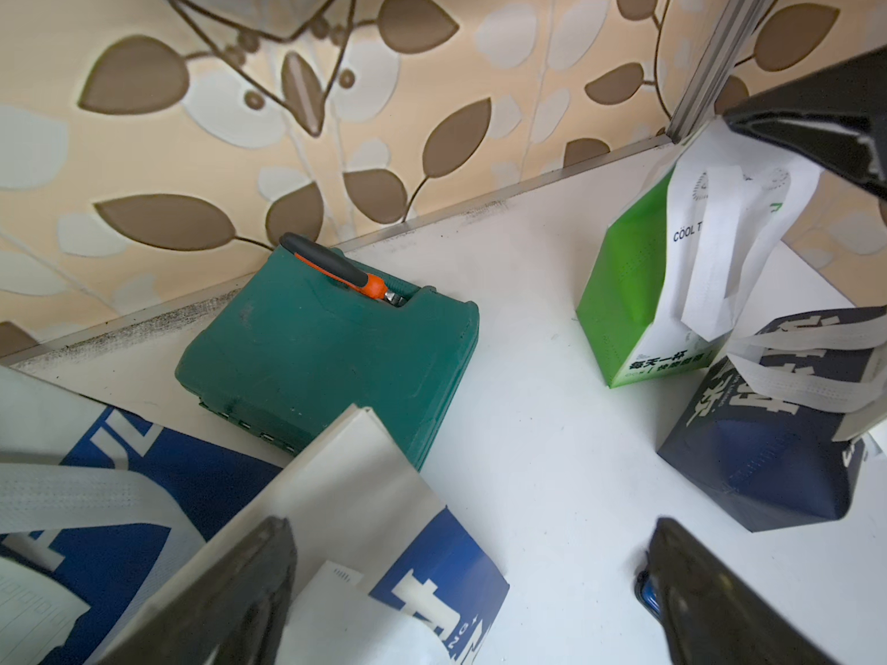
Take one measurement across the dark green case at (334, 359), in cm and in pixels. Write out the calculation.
Actual size ~ 24.2 cm
Edge pixels: (219, 315), (449, 403)
Apparent size = sqrt((449 - 219)**2 + (403 - 315)**2) = 246 px
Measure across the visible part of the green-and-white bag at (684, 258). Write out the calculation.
Actual size ~ 11.6 cm
Edge pixels: (618, 218), (747, 296)
Apparent size = sqrt((747 - 618)**2 + (296 - 218)**2) = 151 px
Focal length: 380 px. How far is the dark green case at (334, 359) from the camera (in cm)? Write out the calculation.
Distance = focal length * actual size / apparent size = 380 * 24.2 / 246 = 37.4 cm
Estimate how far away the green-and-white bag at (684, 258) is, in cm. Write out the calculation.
Distance = focal length * actual size / apparent size = 380 * 11.6 / 151 = 29.2 cm
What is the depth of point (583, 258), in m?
0.514
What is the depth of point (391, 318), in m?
0.385
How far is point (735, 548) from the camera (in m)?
0.347
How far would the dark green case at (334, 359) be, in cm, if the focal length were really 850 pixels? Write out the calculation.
Distance = focal length * actual size / apparent size = 850 * 24.2 / 246 = 83.6 cm
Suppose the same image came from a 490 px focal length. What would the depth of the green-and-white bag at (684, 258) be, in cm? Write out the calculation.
Distance = focal length * actual size / apparent size = 490 * 11.6 / 151 = 37.6 cm
